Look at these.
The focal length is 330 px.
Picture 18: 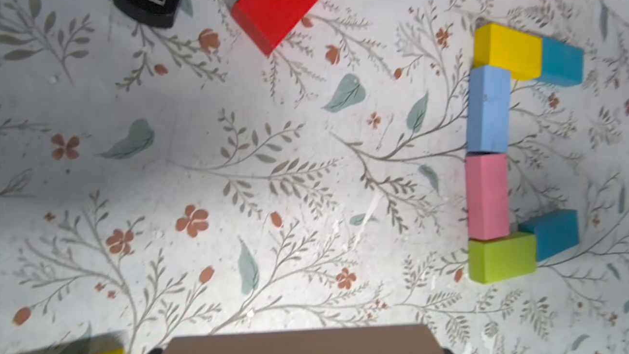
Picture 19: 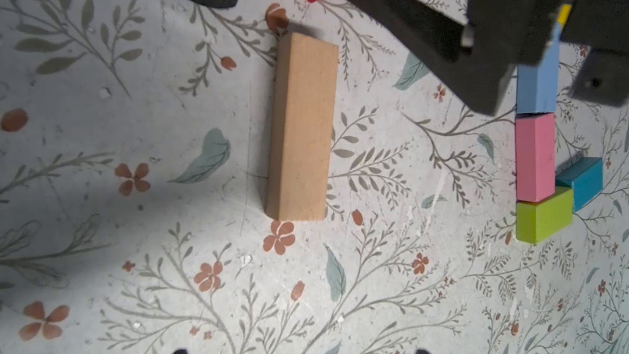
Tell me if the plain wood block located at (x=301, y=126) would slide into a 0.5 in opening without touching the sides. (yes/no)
No
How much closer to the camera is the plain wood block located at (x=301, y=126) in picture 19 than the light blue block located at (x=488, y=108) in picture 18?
4.1 in
